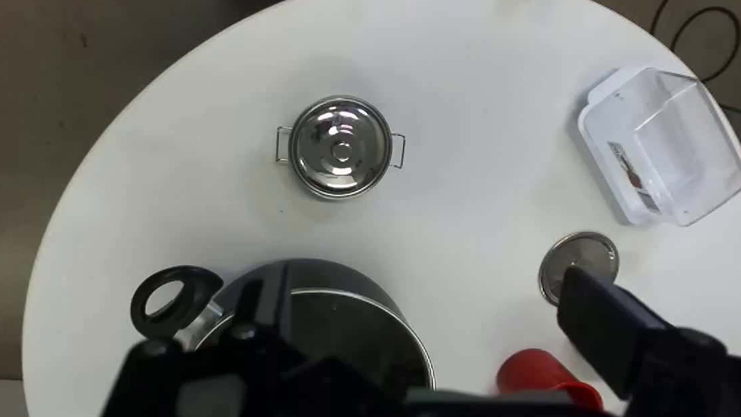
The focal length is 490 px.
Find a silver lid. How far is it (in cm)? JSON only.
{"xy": [586, 249], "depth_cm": 59.3}
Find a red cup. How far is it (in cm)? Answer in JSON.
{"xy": [532, 370], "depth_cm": 59.6}
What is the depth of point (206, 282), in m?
0.537
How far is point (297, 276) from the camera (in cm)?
47.7
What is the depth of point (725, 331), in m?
0.658
